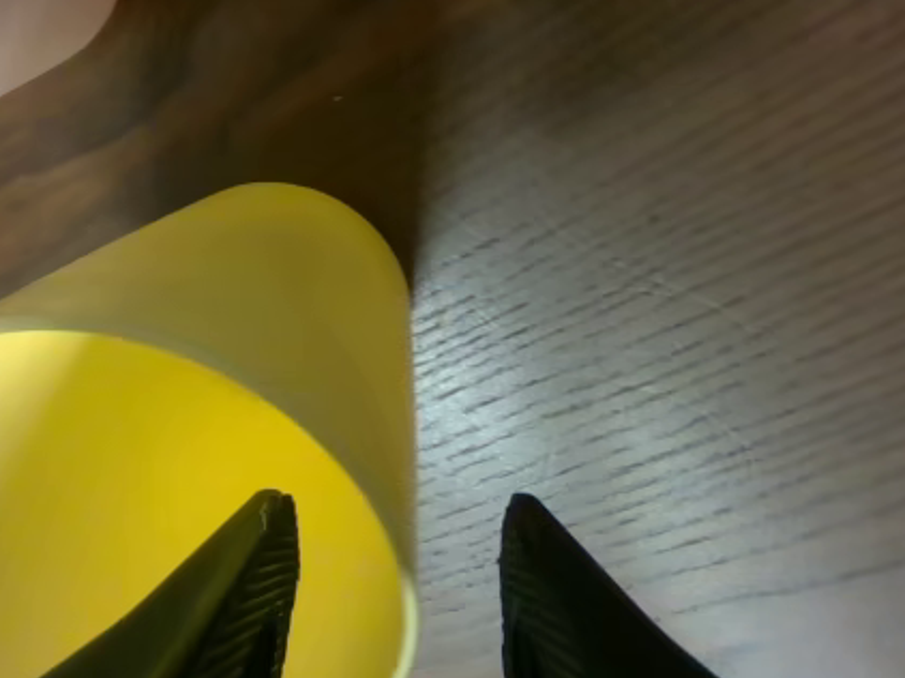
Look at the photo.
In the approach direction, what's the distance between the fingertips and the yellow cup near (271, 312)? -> about 0.9 cm
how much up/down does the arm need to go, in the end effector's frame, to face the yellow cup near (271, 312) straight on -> up by 3.2 cm
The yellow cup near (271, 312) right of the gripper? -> no
